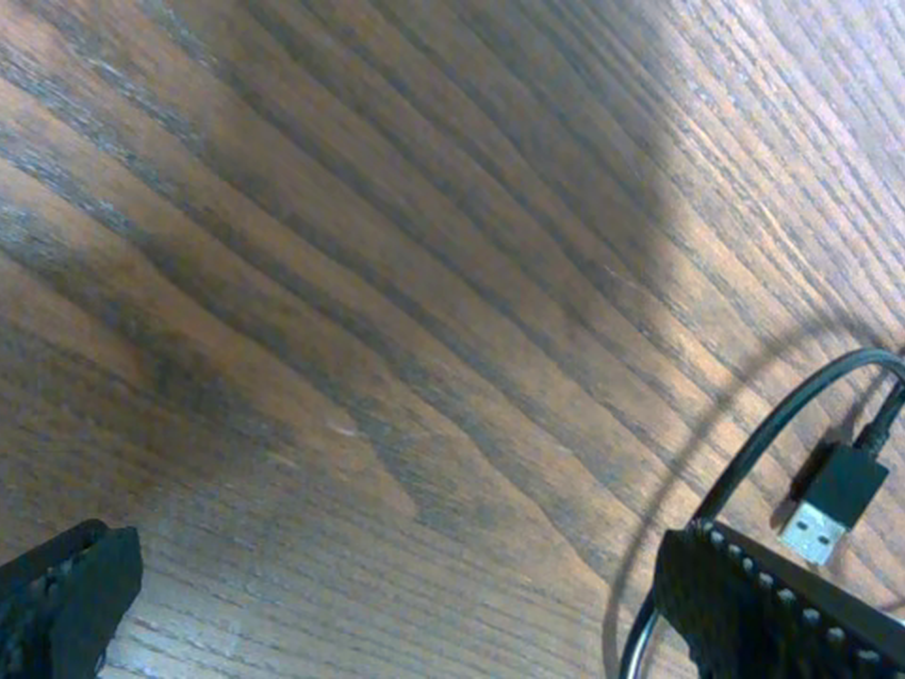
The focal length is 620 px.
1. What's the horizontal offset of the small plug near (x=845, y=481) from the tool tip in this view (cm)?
That's 12.7 centimetres to the right.
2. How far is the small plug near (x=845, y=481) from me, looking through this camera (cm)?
17.3 centimetres from the camera.
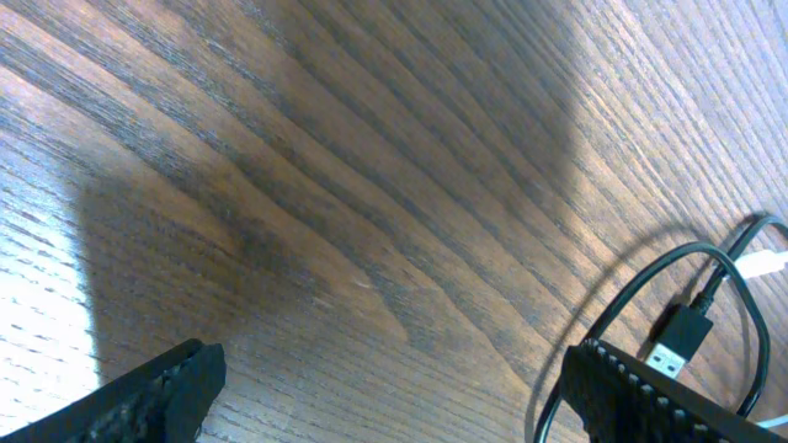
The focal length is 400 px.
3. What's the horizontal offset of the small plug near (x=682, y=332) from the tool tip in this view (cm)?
That's 12.7 centimetres to the right.
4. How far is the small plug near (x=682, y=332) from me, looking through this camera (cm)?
17.5 centimetres from the camera.
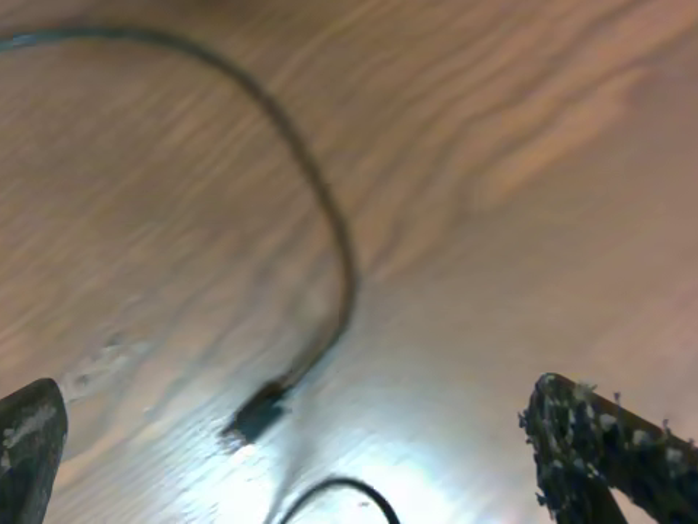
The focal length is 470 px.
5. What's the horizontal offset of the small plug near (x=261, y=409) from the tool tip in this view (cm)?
That's 1.6 centimetres to the left.
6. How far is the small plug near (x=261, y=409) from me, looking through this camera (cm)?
25.6 centimetres from the camera.
